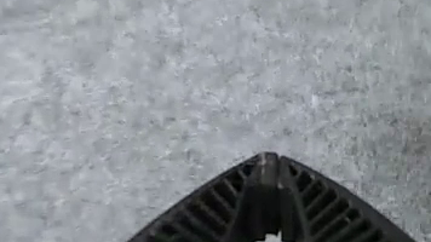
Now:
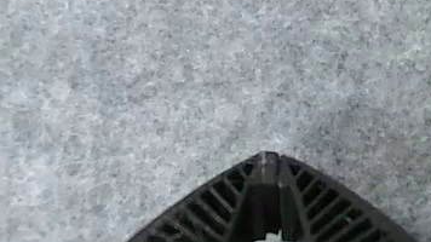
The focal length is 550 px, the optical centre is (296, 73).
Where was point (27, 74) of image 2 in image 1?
[86, 240]
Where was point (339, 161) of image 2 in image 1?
out of view
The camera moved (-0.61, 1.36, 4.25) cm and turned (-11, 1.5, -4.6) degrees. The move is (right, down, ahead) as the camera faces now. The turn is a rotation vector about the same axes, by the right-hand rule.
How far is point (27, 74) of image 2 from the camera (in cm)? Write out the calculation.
In image 1: (86, 240)
Lens distortion: small
With the camera's turn undone = (86, 240) rotated by (11, -1.5, 4.6) degrees = (69, 114)
Parallax in x = 69 − 27 = 42 px
Pixels from centre = 69 − 296 = -227 px
Depth = (focal length × move right − pixels from centre × move ahead) / parallax = (550 × (-0.61) − (-227) × 4.25) / 42 = (-335.5 − (-964.75)) / 42 = 629.25 / 42 = 15.0 cm
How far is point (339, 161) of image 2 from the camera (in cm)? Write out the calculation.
In image 1: out of view, so can't triangulate
Depth by eye ≈ 13.2 cm
